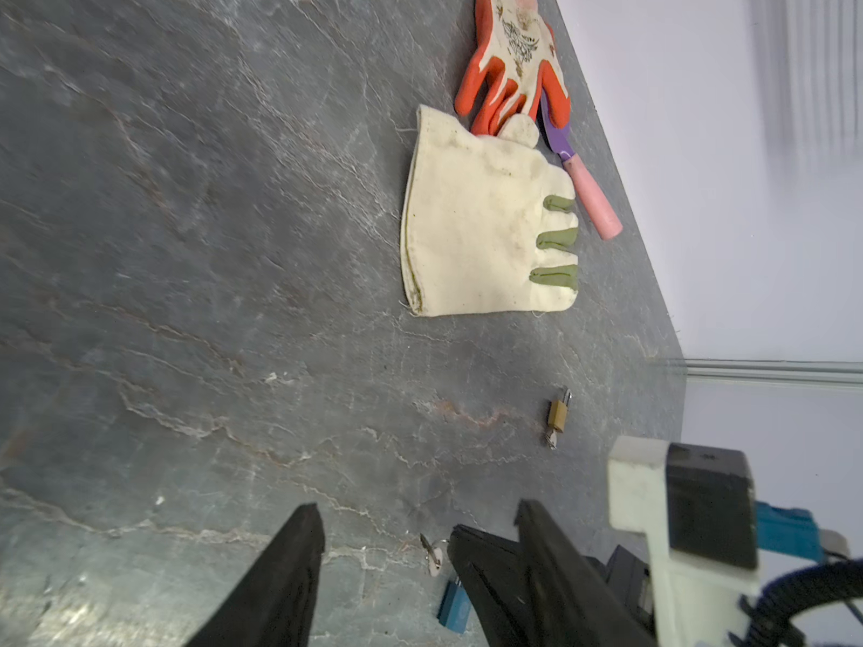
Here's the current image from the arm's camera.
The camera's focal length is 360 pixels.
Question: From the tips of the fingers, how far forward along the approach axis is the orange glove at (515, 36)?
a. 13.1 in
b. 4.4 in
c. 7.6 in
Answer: a. 13.1 in

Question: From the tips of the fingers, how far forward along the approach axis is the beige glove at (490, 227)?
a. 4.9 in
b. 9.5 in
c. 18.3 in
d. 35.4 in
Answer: b. 9.5 in

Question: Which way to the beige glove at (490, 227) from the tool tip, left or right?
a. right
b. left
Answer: a. right

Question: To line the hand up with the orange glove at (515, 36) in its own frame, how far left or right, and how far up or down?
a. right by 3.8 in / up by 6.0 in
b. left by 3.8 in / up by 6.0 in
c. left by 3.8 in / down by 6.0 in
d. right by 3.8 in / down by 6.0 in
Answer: a. right by 3.8 in / up by 6.0 in

